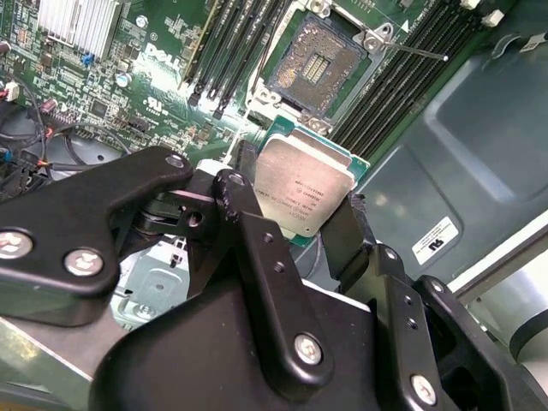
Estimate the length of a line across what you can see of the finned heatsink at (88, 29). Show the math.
Actual size ≈ 4.8 cm
Opposite edges: (44, 29), (114, 29)
Size in pixels = 114 − 44 = 70 px
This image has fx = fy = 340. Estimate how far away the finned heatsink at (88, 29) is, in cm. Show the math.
Distance = focal length × actual size / size in pixels = 340 × 4.8 / 70 = 23.3 cm
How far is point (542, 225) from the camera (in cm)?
14.3
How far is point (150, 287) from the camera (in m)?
0.270
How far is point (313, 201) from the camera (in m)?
0.149
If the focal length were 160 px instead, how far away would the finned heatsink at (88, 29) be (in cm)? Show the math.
Distance = focal length × actual size / size in pixels = 160 × 4.8 / 70 = 11.0 cm
